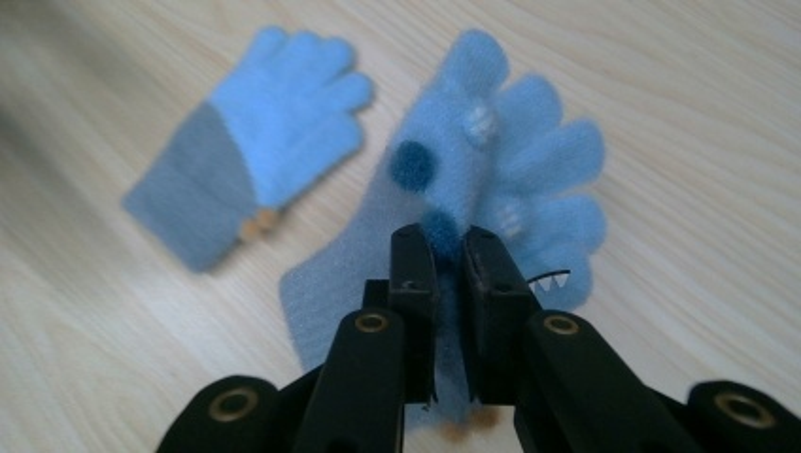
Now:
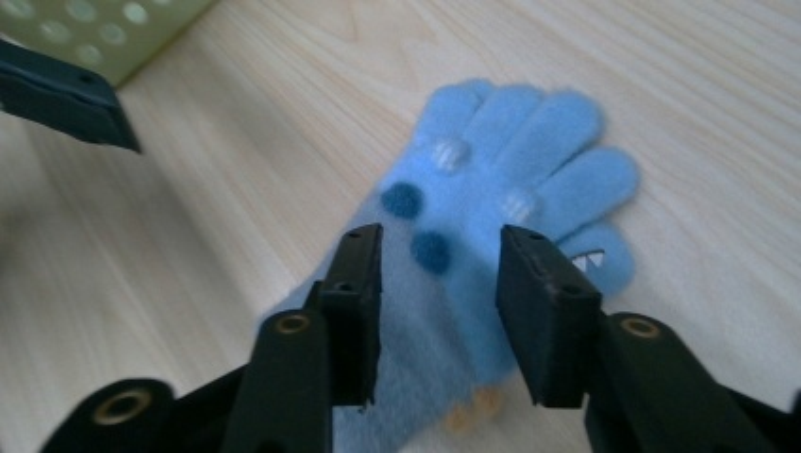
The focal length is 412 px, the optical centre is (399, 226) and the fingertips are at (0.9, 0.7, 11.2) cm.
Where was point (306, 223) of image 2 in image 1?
[144, 132]
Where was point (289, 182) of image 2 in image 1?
[128, 101]
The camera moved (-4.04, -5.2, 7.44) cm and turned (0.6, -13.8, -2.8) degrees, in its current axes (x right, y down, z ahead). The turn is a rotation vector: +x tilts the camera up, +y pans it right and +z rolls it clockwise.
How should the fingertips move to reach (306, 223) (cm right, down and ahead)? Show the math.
Match in image 1: (144, 132)
Lens distortion: small
Corrected for the turn = (144, 132) rotated by (-0.6, 13.8, 2.8) degrees = (270, 137)
Shift in y = 137 - 223 = -86 px
Pixels from centre = 137 - 226 = -89 px
Depth = (focal length · move down - pixels from centre · move ahead) / shift = (412 · (-5.2) - (-89) · 7.44) / (-86) = (-2142.4 - (-662.16)) / (-86) = -1480.24 / (-86) = 17.2 cm
Right of the camera = (x - centre x) · depth / focal length = (306 - 399) · 17.2 / 412 = -3.9 cm
Down from the camera = (y - centre y) · depth / focal length = (223 - 226) · 17.2 / 412 = -0.1 cm
Offset = (right, down, depth) - fingertips = (-3.9, -0.1, 17.2) - (0.9, 0.7, 11.2) = (-4.8, -0.8, 6.0) cm
Is that point where the fingertips would close? no
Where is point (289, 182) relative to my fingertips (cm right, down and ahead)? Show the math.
Match in image 1: (128, 101)
Lens distortion: small
Corrected for the turn = (128, 101) rotated by (-0.6, 13.8, 2.8) degrees = (259, 110)
Shift in y = 110 - 182 = -72 px
Pixels from centre = 110 - 226 = -116 px
Depth = (focal length · move down - pixels from centre · move ahead) / shift = (412 · (-5.2) - (-116) · 7.44) / (-72) = (-2142.4 - (-863.04)) / (-72) = -1279.36 / (-72) = 17.8 cm
Right of the camera = (x - centre x) · depth / focal length = (289 - 399) · 17.8 / 412 = -4.8 cm
Down from the camera = (y - centre y) · depth / focal length = (182 - 226) · 17.8 / 412 = -1.9 cm
Offset = (right, down, depth) - fingertips = (-4.8, -1.9, 17.8) - (0.9, 0.7, 11.2) = (-5.7, -2.6, 6.6) cm
Is that point where the fingertips would close? no
